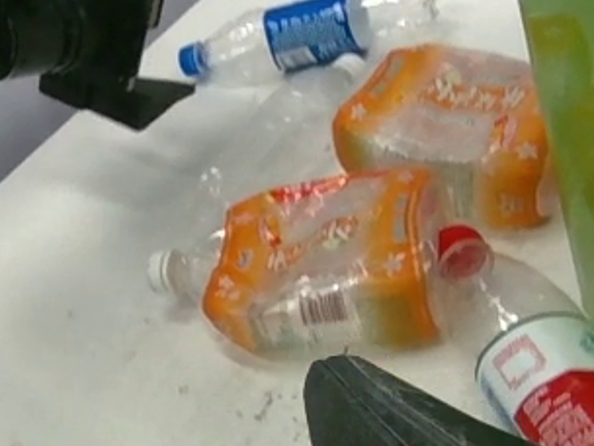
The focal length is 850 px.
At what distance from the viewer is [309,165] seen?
66.3 cm

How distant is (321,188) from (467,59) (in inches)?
5.37

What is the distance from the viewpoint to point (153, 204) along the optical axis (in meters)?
0.720

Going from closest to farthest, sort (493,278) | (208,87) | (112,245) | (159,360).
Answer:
(493,278) < (159,360) < (112,245) < (208,87)

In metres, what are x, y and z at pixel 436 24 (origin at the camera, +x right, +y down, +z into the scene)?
(0.113, -0.169, 0.787)

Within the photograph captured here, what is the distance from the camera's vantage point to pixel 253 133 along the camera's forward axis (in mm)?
653

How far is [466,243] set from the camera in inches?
20.89

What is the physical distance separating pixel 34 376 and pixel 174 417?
0.132m

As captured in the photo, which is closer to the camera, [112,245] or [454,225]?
[454,225]

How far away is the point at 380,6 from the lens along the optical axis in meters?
0.757

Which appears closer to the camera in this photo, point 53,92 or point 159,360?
point 159,360

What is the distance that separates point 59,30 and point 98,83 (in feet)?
0.253

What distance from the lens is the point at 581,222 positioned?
17.56 inches

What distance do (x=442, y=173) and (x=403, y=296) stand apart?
0.331 feet

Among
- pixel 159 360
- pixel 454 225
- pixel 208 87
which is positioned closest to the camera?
pixel 454 225

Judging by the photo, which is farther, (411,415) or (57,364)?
(57,364)

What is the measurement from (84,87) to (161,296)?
0.172 m

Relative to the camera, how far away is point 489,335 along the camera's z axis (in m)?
0.483

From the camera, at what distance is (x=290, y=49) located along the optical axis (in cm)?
77.0

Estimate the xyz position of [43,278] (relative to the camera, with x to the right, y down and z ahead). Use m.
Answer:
(-0.211, 0.046, 0.691)

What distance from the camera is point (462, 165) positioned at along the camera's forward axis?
564 mm

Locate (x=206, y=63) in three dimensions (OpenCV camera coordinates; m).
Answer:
(-0.088, -0.151, 0.817)

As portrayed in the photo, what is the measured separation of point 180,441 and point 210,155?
29.2 cm
